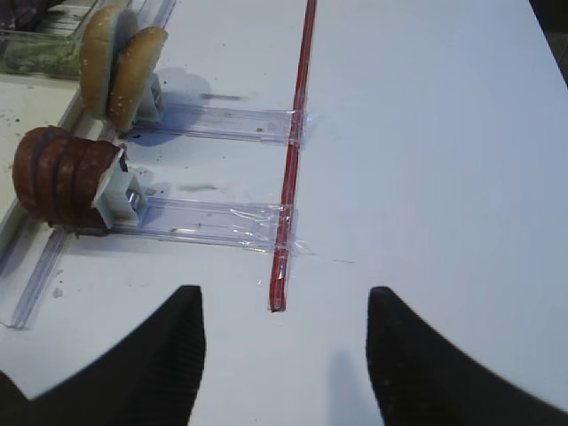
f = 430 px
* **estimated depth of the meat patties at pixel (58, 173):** 28.6 centimeters
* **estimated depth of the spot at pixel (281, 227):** 33.4 centimeters
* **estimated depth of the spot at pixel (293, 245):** 32.5 centimeters
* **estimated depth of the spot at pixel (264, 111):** 41.0 centimeters
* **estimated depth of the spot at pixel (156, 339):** 8.8 centimeters
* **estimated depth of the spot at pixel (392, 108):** 41.4 centimeters
